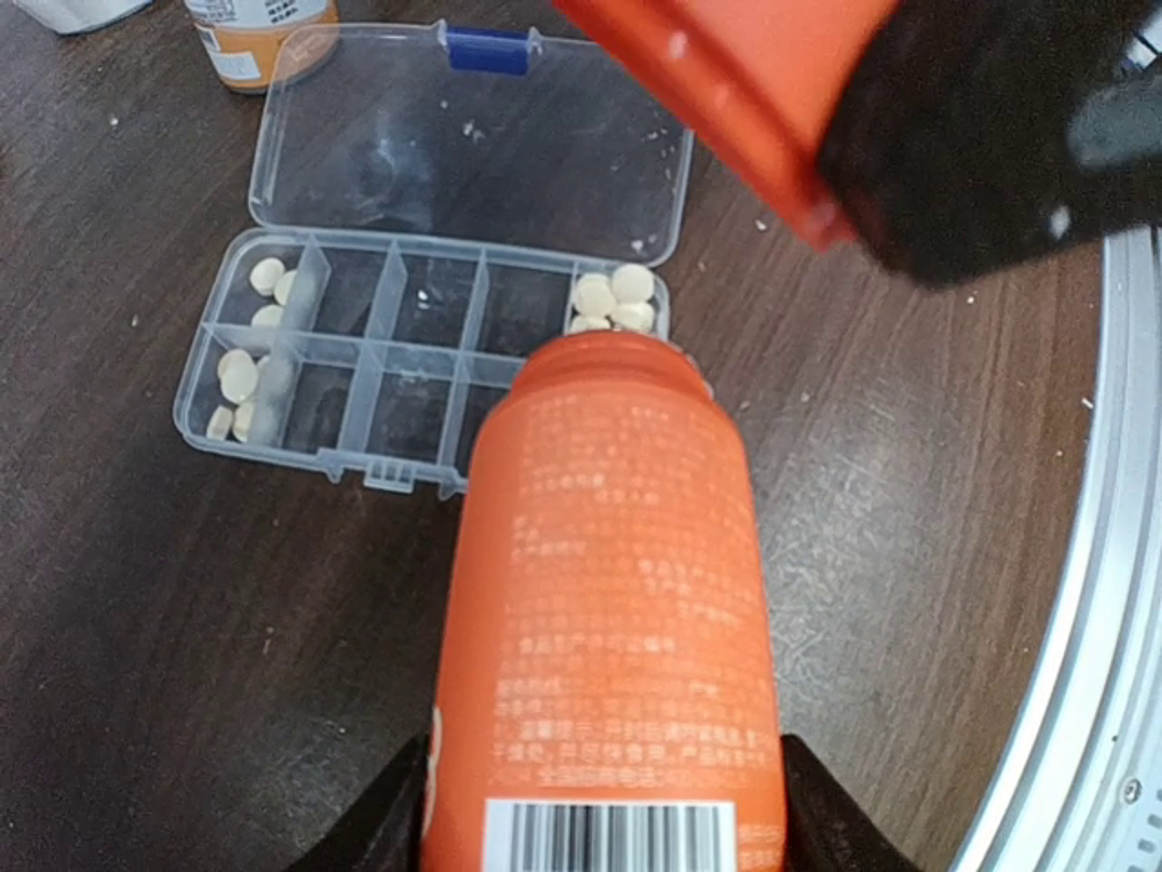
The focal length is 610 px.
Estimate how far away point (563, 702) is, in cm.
6.5
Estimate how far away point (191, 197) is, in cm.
17.1
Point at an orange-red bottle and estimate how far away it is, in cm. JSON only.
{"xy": [609, 600], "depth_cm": 7.3}
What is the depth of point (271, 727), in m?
0.135
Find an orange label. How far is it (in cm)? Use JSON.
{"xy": [258, 37], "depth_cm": 15.7}
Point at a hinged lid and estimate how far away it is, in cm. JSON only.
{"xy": [482, 155], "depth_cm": 18.0}
